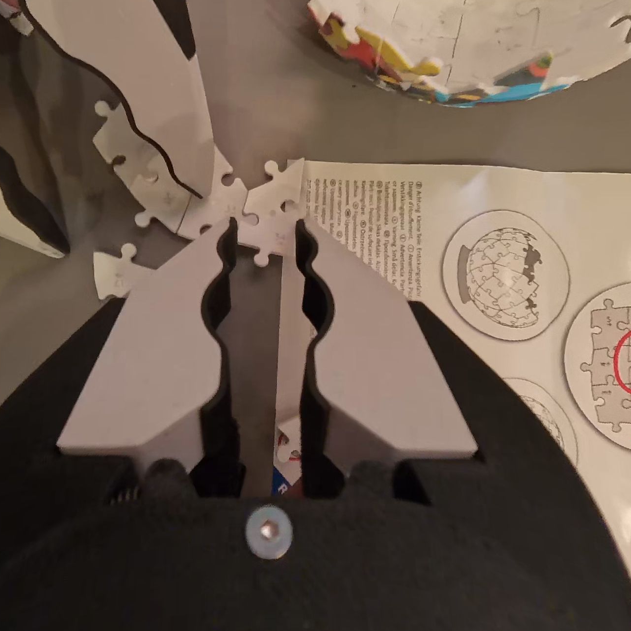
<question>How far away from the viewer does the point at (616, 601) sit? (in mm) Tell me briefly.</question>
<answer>58mm from the camera.</answer>
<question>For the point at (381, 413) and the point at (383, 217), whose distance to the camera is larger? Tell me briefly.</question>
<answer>The point at (383, 217) is farther.</answer>
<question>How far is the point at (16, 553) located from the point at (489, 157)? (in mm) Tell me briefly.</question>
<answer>Roughly 186mm.</answer>
